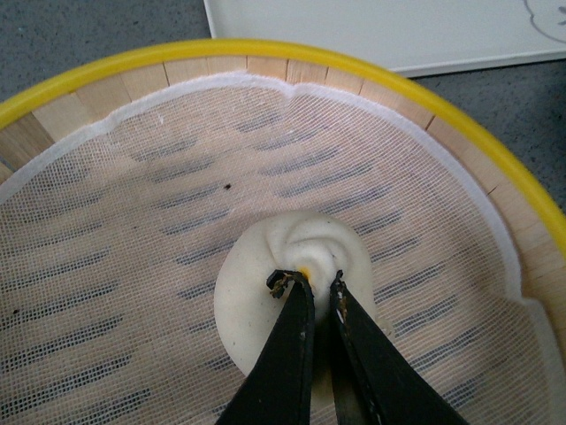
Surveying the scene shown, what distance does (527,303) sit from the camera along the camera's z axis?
121 mm

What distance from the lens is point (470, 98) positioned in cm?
23.3

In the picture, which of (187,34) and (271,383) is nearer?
(271,383)

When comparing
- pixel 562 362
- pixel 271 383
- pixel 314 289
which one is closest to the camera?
pixel 271 383

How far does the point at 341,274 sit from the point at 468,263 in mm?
73

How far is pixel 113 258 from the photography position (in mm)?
134

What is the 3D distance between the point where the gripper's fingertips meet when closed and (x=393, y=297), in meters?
0.05

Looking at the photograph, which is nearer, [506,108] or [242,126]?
[242,126]

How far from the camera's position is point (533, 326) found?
118 mm

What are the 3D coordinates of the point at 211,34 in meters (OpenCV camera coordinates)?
(-0.048, -0.123, 0.236)

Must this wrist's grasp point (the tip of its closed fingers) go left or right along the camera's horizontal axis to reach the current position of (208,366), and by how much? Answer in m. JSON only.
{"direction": "left", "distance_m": 0.034}

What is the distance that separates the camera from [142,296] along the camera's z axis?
127mm

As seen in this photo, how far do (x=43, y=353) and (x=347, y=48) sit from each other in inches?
9.75

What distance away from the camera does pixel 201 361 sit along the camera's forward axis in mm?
118

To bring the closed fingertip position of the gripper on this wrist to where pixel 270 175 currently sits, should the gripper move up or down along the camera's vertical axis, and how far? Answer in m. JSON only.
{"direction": "up", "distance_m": 0.040}

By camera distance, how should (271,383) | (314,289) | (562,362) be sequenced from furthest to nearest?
(562,362)
(314,289)
(271,383)

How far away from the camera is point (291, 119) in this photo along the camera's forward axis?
6.48 inches

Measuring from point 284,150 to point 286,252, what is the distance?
7.7 centimetres

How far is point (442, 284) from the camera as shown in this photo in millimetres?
138

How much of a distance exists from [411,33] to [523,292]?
8.59 inches

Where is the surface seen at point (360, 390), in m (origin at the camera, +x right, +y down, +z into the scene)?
(0.014, 0.031, 0.062)

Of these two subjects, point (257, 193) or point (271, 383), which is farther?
point (257, 193)

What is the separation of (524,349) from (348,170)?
3.68 inches

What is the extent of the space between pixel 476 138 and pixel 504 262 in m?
0.05

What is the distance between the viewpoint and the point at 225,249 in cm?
13.9

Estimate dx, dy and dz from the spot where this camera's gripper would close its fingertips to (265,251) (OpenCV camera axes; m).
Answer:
(-0.014, -0.012, 0.002)

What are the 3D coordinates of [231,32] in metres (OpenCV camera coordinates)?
(-0.036, -0.131, 0.248)
